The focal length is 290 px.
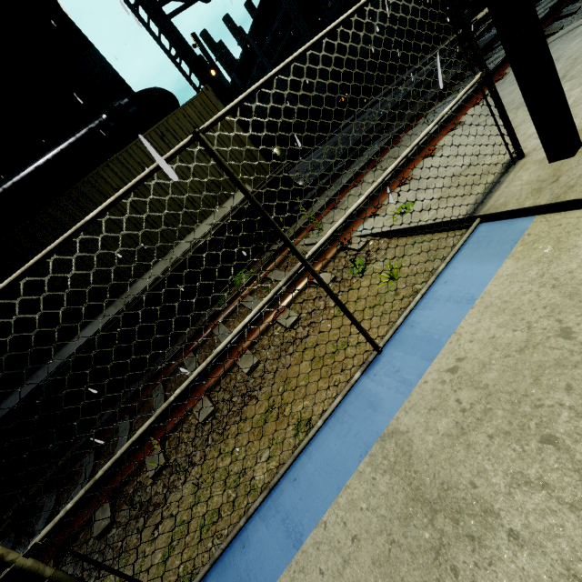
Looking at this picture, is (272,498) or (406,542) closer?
(406,542)

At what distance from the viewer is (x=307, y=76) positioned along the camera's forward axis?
34438 mm

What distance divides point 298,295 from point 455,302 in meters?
2.39

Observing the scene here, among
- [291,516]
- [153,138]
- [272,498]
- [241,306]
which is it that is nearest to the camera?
[291,516]

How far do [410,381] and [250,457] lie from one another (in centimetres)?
160

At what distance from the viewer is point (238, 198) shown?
7938mm

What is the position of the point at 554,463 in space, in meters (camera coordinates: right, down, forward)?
(1.14, 0.74, 1.25)

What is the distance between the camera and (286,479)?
212cm

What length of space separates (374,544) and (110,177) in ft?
26.7

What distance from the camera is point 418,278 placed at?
9.59 feet

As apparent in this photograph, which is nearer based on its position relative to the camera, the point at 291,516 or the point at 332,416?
the point at 291,516

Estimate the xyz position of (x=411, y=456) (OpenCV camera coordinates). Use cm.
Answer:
(69, 95, 167)

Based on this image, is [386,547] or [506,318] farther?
[506,318]

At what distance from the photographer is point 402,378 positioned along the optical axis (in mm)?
2104

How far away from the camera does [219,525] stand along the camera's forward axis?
2291 millimetres

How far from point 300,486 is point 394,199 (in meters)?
4.11

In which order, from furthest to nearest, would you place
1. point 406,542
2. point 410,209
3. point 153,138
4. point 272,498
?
point 153,138
point 410,209
point 272,498
point 406,542

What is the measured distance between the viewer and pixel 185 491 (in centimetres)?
289

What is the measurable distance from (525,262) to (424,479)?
1.69m

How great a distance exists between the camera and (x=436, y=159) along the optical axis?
4637 mm

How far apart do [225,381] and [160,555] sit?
1.76m

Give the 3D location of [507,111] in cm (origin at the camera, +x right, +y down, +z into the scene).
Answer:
(310, -257, 416)

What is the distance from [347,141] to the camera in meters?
18.5
